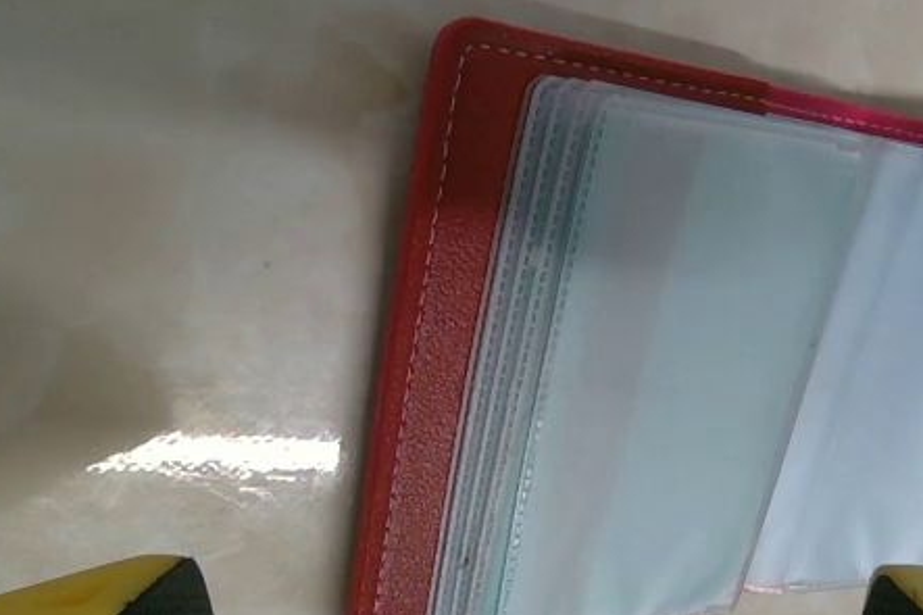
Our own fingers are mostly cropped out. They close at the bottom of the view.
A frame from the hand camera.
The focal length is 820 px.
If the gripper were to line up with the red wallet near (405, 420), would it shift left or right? Left.
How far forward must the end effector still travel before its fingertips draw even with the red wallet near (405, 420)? 30 millimeters.
